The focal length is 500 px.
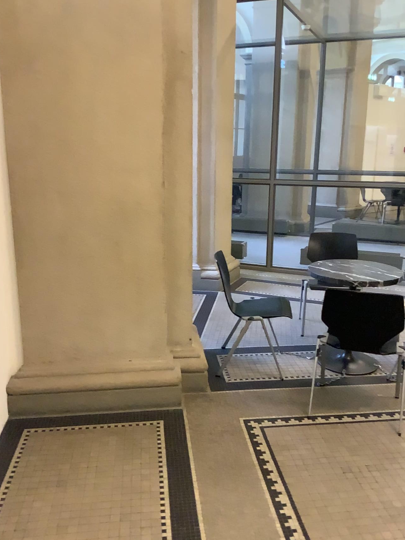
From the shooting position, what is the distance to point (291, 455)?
8.55ft

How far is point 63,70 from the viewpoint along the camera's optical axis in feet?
8.70

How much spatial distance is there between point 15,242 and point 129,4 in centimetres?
143

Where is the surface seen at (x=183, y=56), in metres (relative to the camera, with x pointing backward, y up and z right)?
(-2.88, 1.23, -0.11)

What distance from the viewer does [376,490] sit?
7.67ft

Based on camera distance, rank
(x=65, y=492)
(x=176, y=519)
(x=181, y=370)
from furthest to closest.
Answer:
(x=181, y=370) → (x=65, y=492) → (x=176, y=519)

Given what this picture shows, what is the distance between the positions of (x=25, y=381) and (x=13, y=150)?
1.34 m

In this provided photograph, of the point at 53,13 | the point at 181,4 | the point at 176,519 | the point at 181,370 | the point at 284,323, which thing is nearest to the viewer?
the point at 176,519

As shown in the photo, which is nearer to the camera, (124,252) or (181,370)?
(124,252)

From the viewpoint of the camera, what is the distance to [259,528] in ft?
6.94

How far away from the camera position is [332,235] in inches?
179

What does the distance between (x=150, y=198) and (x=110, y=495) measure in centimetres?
155

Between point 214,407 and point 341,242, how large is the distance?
6.82 ft

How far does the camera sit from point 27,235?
2.84 m

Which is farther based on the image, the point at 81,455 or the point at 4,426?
the point at 4,426

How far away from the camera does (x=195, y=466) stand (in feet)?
8.21

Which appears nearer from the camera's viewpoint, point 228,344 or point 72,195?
point 72,195

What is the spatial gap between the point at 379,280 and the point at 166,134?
170 centimetres

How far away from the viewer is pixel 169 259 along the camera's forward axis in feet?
10.2

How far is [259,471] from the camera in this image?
97.2 inches

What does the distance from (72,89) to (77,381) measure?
1.68m

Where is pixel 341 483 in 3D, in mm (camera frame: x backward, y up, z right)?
(-2389, -1016, 662)

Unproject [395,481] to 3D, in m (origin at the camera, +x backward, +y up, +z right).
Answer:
(-2.40, -1.01, 0.92)
